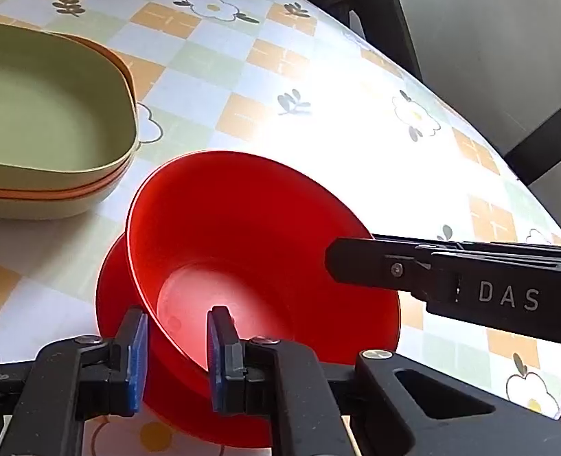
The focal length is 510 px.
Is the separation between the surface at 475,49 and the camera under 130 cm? Yep
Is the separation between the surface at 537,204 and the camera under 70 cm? Yep
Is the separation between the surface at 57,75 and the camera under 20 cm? Nope
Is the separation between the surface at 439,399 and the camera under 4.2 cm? Nope
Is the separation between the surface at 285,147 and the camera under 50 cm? Yep
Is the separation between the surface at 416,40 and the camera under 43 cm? Nope
